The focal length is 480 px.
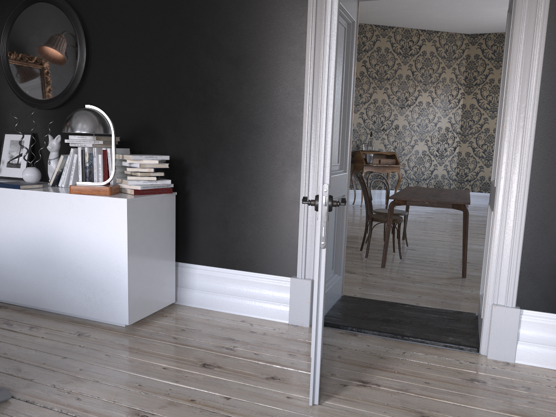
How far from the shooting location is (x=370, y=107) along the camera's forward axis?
34.9 ft

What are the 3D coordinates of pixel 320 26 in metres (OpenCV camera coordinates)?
(0.28, -1.24, 3.11)

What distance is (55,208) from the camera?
10.7 feet

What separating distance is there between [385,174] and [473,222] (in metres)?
2.78

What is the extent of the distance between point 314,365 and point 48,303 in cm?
211

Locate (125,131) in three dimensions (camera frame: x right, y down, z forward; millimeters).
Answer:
(-1195, -683, 3777)

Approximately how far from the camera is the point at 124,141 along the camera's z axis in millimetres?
3794

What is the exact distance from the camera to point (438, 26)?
1040 cm

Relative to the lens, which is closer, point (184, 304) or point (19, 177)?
point (184, 304)

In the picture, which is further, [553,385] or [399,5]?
[399,5]

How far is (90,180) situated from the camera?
138 inches

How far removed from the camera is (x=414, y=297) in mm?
4131

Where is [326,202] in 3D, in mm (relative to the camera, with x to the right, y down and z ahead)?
(220, -72, 2183)

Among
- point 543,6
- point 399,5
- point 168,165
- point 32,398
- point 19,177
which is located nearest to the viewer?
point 32,398

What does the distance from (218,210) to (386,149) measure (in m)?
8.01

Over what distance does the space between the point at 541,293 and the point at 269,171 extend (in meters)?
1.87

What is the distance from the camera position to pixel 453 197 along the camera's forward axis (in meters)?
5.20

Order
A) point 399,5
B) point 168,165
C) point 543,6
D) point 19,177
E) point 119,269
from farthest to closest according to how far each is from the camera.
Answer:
point 399,5 → point 19,177 → point 168,165 → point 119,269 → point 543,6

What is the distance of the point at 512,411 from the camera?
2.36 m

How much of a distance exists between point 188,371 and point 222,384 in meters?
0.25

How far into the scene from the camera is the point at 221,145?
11.4ft

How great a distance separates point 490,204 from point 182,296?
2346mm
